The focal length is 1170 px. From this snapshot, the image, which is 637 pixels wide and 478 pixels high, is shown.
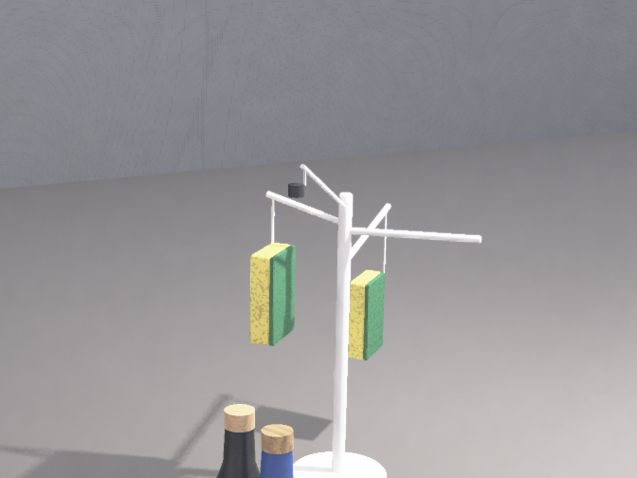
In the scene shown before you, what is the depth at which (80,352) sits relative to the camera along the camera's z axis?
6.495ft

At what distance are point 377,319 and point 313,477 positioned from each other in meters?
0.245

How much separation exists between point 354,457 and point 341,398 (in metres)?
0.115

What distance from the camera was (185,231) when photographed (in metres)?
2.870

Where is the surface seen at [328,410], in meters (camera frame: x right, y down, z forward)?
(0.015, 0.256, 1.752)

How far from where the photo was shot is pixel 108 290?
234.9 cm

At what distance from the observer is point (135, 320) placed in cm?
216.3

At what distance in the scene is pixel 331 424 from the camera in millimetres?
1699

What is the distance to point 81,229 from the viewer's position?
287.5 centimetres

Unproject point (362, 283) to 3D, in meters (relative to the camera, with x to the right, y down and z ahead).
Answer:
(0.059, 0.059, 1.566)

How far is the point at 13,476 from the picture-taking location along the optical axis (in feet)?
4.927

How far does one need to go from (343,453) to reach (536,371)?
552 millimetres

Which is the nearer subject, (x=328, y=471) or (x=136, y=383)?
(x=328, y=471)

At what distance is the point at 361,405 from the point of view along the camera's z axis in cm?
177.4

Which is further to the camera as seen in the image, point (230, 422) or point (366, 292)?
point (366, 292)

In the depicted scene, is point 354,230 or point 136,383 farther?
point 136,383

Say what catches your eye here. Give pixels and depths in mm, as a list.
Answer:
- sponge (272, 293): 1415 mm

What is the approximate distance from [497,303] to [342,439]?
0.897 meters
